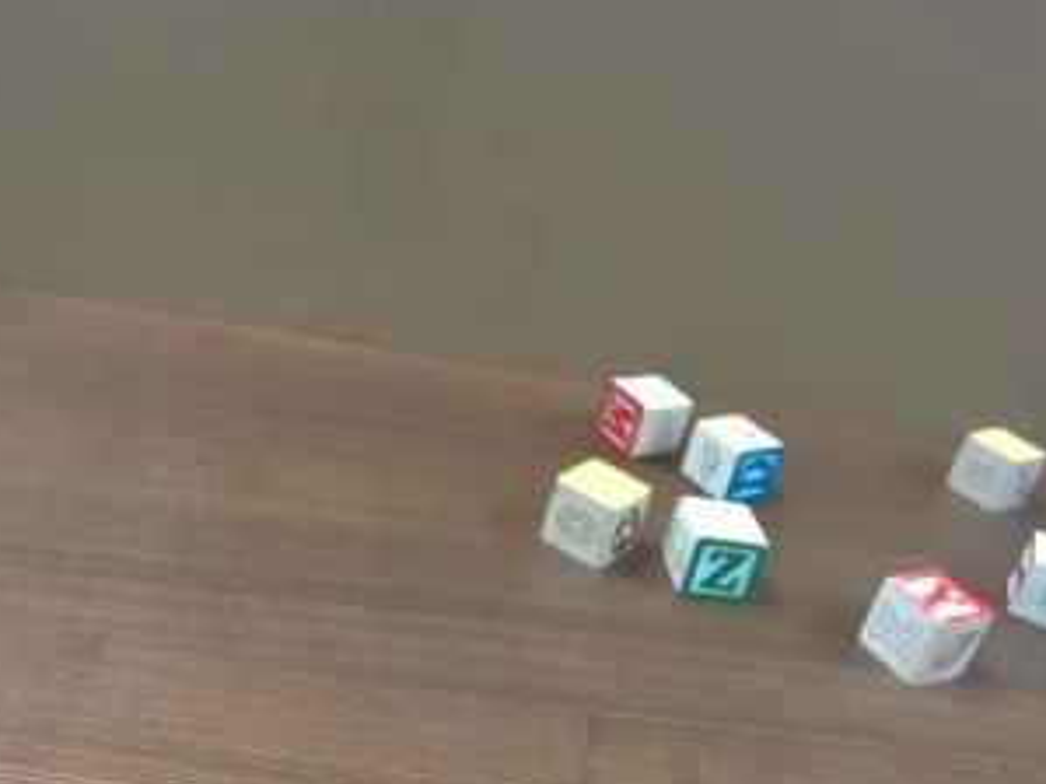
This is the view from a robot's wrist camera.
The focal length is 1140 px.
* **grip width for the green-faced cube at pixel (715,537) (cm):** 3.9
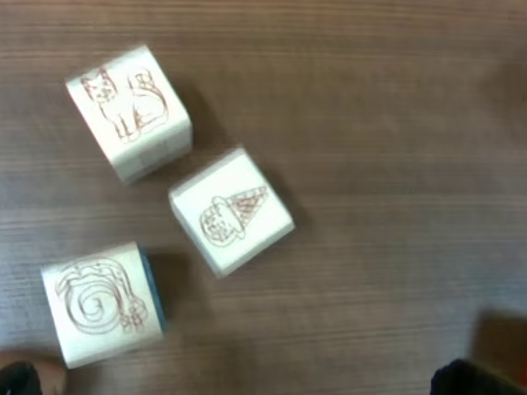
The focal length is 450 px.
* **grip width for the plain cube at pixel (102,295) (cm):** 3.1
